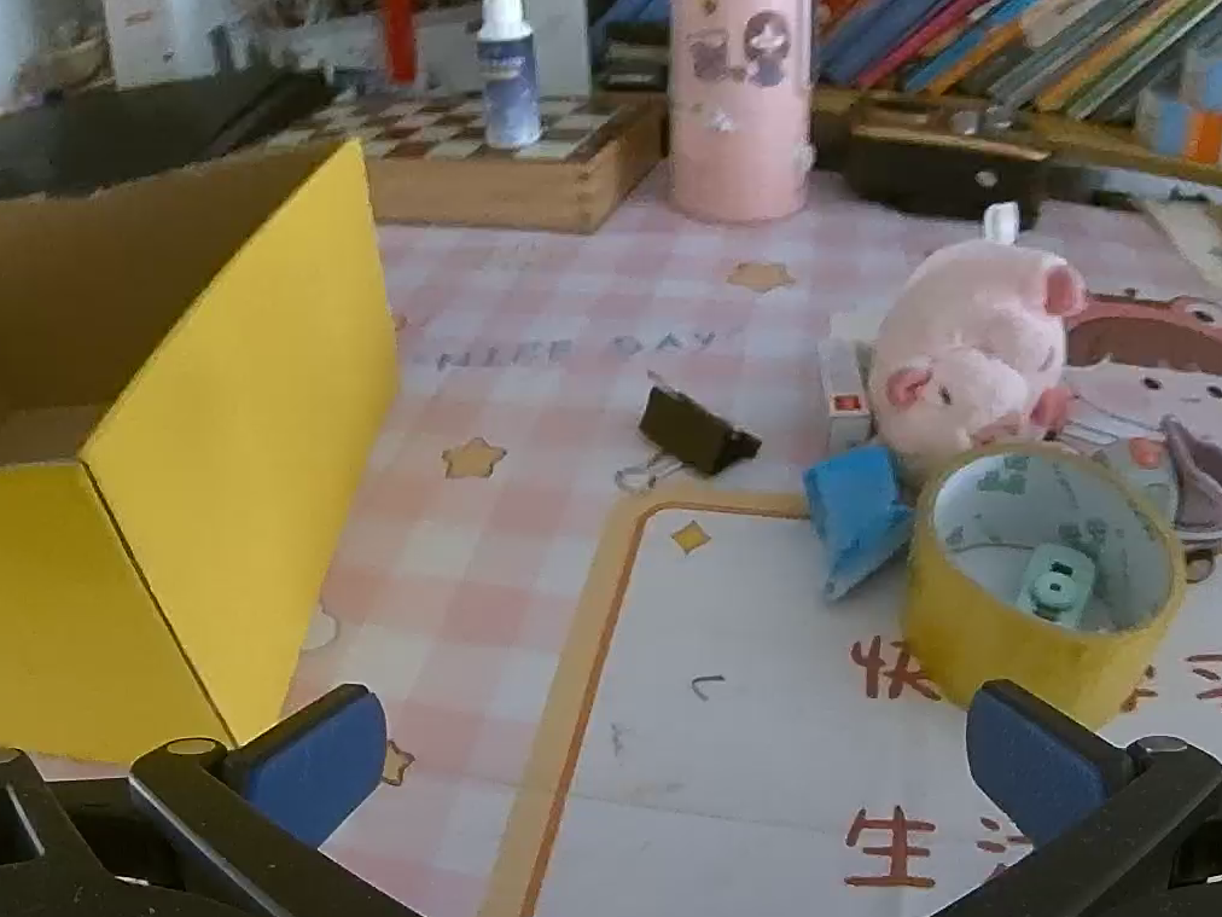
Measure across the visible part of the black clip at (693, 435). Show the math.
True size ≈ 4.4 cm
Edge pixels: (644, 408), (741, 462)
Apparent size = sqrt((741 - 644)^2 + (462 - 408)^2) = 111 px
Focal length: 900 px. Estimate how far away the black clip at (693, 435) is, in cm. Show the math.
Distance = focal length * true size / apparent size = 900 * 4.4 / 111 = 35.7 cm
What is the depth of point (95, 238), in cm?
34.0
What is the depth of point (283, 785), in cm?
10.3
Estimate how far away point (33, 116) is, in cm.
71.6
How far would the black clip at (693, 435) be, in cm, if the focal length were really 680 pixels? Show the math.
Distance = focal length * true size / apparent size = 680 * 4.4 / 111 = 27.0 cm
